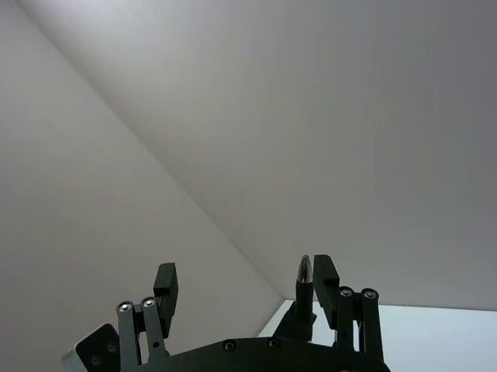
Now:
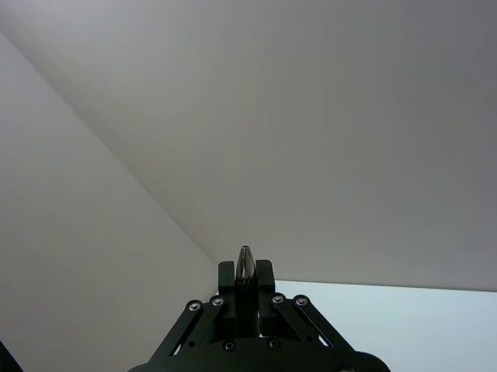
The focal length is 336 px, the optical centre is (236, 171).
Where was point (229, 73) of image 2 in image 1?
[283, 114]
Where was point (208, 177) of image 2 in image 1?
[265, 204]
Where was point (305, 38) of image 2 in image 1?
[347, 85]
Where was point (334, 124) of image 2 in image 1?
[378, 155]
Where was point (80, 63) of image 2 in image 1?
[154, 108]
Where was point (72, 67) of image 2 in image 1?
[147, 111]
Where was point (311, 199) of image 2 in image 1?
[362, 223]
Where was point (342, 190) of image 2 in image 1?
[391, 215]
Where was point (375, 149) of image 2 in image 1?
[418, 176]
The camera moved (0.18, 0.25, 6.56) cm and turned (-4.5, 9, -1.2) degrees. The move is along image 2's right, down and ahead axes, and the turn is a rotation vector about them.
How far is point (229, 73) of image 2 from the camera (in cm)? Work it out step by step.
Same point in image 1: (283, 114)
Lens distortion: small
Corrected for the turn = (283, 114) rotated by (4.5, -9, 1.2) degrees = (232, 88)
Disparity in y = 88 - 73 = 15 px
Pixels from centre = 88 - 171 = -83 px
Depth = (focal length · move down - pixels from centre · move ahead) / disparity = (336 · 0.25 - (-83) · 6.56) / 15 = (84 - (-544.48)) / 15 = 628.48 / 15 = 41.9 cm
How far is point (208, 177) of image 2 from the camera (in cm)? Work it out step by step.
Same point in image 1: (265, 204)
Lens distortion: small
Corrected for the turn = (265, 204) rotated by (4.5, -9, 1.2) degrees = (212, 177)
Disparity in x = 212 - 208 = 4 px, too small to triangulate
Depth ≈ 63.2 cm
